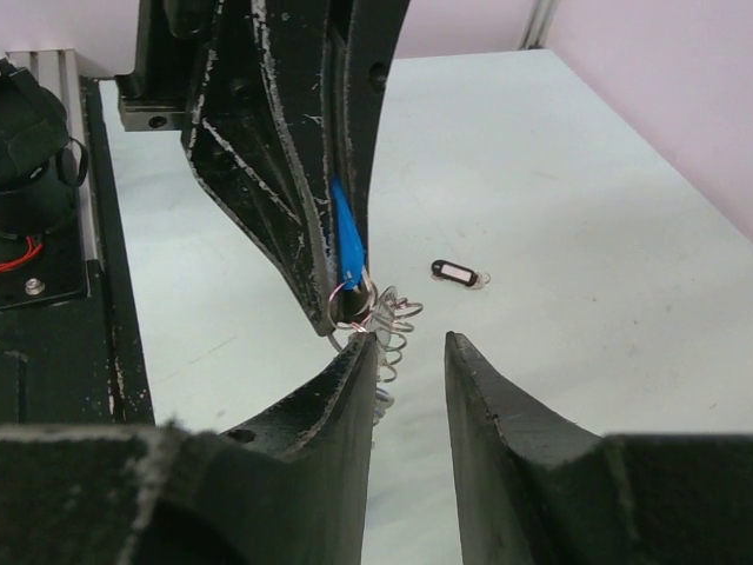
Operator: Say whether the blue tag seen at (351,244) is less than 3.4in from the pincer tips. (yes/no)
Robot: Yes
